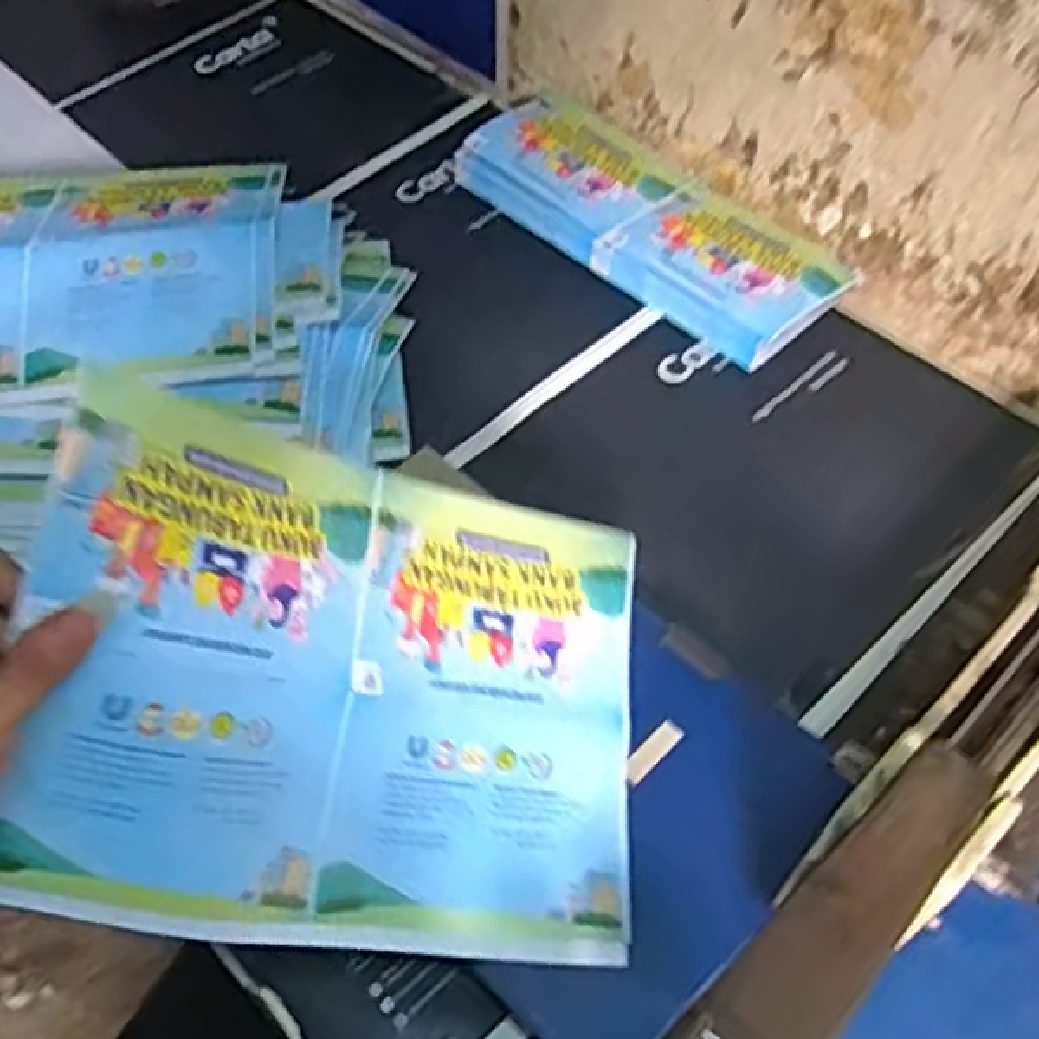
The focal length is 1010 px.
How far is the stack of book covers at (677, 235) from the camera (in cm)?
76.8
